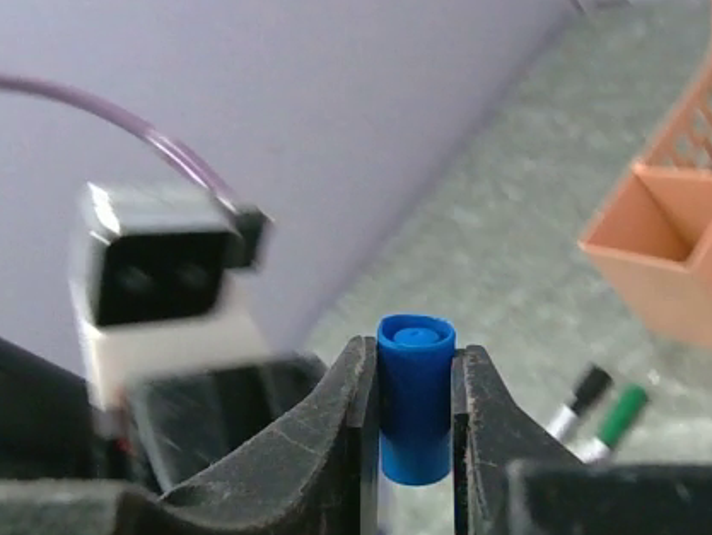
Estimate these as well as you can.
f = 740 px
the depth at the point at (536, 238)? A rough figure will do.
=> ~61 centimetres
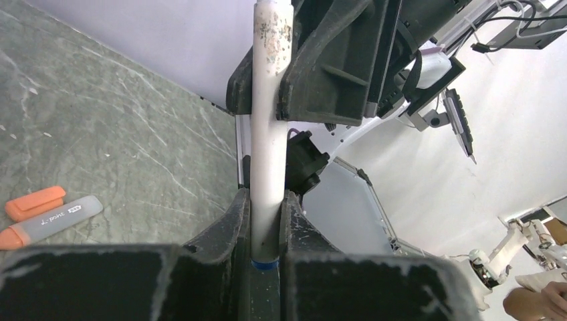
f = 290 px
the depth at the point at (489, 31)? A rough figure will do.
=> ~67 centimetres
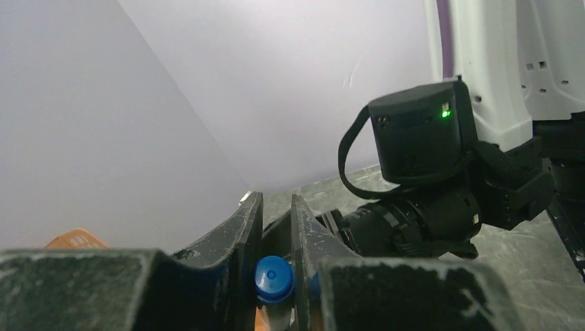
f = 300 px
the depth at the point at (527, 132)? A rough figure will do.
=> ~23 centimetres
